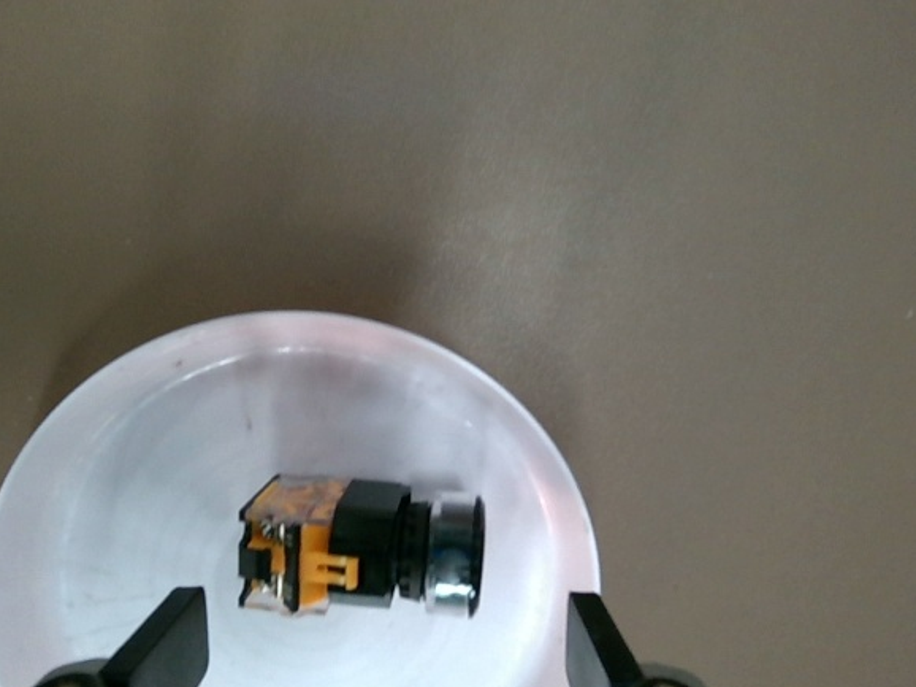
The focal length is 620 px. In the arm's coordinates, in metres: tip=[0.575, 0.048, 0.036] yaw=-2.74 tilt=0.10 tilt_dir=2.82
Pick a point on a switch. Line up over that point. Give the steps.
Switch: at (351, 549)
Going straight down, the gripper lands at: (392, 597)
Gap right in the image ≈ -0.011 m
Gap up in the image ≈ 0.015 m
Image right, in the arm's axes = (cos(yaw), sin(yaw)) = (cos(-2.74), sin(-2.74)) = (-0.920, -0.391)
Image up, in the arm's axes = (-sin(yaw), cos(yaw)) = (0.391, -0.920)
Move = gap right × image right + gap up × image up = -0.011 × (-0.920, -0.391) + 0.015 × (0.391, -0.920) = (0.016, -0.009) m
New position = tip + move = (0.575, 0.048) + (0.016, -0.009) = (0.591, 0.039) m
Length of the move = √(0.016² + (-0.009)²) = 0.018 m
Lined up before the move (within 0.02 m)? 0.018 < 0.02, so yes
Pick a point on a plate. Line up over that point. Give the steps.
Plate: at (143, 459)
Going straight down, the gripper lands at: (392, 597)
Gap right in the image ≈ -0.074 m
Gap up in the image ≈ 0.034 m
Image right, in the arm's axes = (cos(yaw), sin(yaw)) = (cos(-2.74), sin(-2.74)) = (-0.920, -0.391)
Image up, in the arm's axes = (-sin(yaw), cos(yaw)) = (0.391, -0.920)
Move = gap right × image right + gap up × image up = -0.074 × (-0.920, -0.391) + 0.034 × (0.391, -0.920) = (0.081, -0.002) m
New position = tip + move = (0.575, 0.048) + (0.081, -0.002) = (0.656, 0.046) m
Length of the move = √(0.081² + (-0.002)²) = 0.081 m
Lined up before the move (within 0.02 m)? 0.081 ≥ 0.02, so no
